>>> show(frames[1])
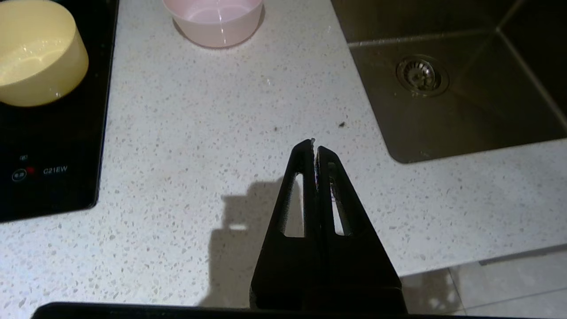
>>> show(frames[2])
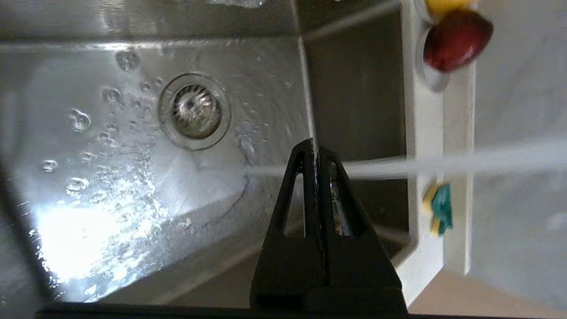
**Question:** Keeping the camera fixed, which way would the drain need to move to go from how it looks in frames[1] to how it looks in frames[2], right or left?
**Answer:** left

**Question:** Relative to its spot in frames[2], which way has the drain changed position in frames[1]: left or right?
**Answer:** right

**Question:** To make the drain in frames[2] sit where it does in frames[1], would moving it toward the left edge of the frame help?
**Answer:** no

